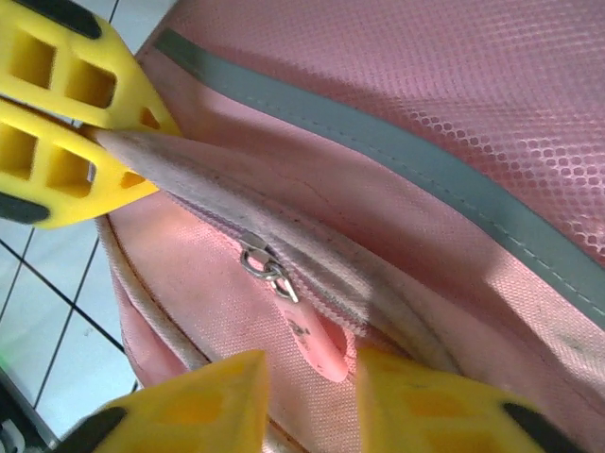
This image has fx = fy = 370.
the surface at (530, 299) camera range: 8.1 cm
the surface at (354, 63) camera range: 9.9 cm
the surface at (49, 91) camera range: 8.5 cm
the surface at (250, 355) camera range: 8.6 cm
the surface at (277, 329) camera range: 10.6 cm
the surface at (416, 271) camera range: 9.0 cm
